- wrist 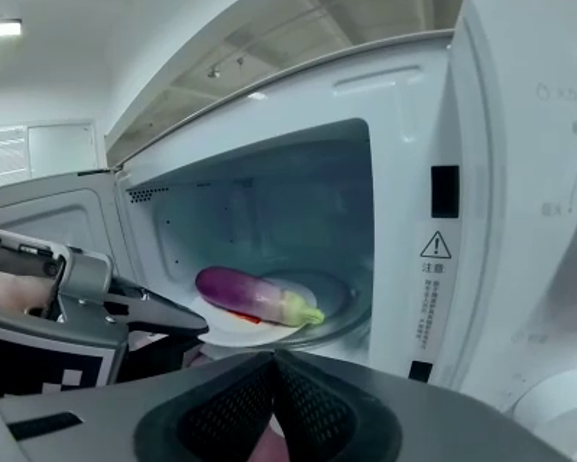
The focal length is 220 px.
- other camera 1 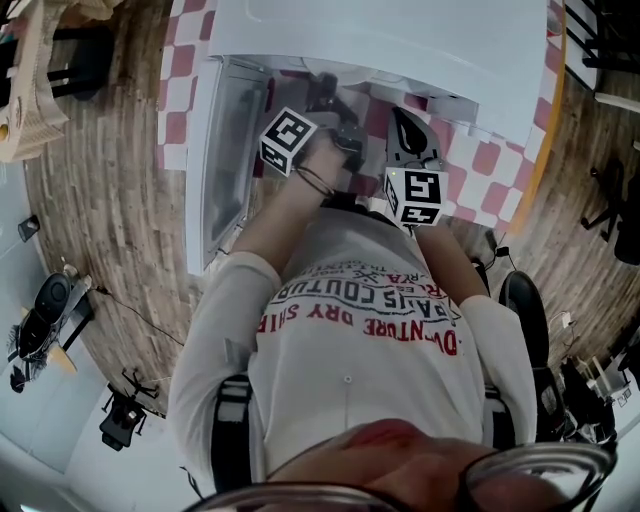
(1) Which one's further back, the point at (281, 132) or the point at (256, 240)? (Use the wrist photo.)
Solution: the point at (256, 240)
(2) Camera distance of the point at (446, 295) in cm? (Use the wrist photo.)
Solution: 8.7 cm
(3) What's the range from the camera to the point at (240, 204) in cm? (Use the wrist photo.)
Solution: 43.4 cm
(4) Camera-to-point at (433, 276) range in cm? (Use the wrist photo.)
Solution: 9.0 cm
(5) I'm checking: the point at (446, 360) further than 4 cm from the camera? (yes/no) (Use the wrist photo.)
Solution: yes
